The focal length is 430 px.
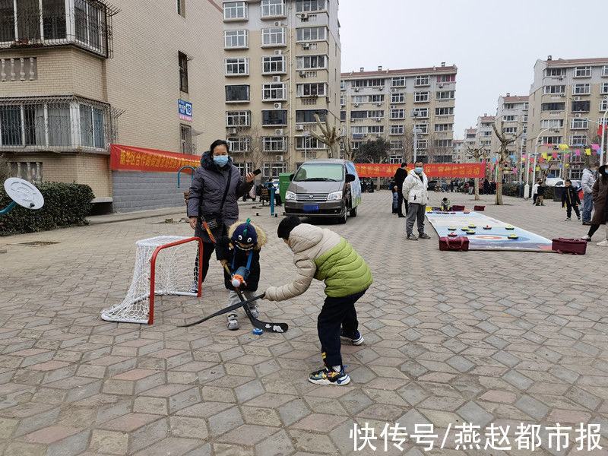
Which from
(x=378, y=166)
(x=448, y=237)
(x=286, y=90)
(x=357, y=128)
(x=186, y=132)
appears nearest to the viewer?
(x=448, y=237)

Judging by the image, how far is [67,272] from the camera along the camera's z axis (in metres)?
6.62

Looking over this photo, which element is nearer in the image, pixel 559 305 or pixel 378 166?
pixel 559 305

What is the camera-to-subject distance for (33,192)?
6.74 meters

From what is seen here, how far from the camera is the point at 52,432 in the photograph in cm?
243

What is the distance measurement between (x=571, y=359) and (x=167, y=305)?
13.0 feet

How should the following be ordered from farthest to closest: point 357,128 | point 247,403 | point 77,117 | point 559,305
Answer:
point 357,128 → point 77,117 → point 559,305 → point 247,403

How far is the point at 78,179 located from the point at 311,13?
37559mm

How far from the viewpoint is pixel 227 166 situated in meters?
5.04

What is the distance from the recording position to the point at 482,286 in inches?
225

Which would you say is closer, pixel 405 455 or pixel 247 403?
pixel 405 455

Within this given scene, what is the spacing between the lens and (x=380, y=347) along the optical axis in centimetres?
369

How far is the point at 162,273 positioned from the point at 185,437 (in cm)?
335

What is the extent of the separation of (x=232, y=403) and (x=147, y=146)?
58.2ft

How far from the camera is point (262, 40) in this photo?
151ft

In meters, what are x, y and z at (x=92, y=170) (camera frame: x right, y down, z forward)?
(-7.60, -2.06, 15.50)

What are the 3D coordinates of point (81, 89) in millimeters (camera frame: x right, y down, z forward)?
(-7725, -4820, 15008)

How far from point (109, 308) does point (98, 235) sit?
7018 millimetres

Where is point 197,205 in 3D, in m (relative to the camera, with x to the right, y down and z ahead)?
(-1.23, -0.26, 4.98)

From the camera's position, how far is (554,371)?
3211 millimetres

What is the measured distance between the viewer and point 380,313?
4.61 metres

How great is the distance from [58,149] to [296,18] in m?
37.5

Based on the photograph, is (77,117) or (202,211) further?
(77,117)
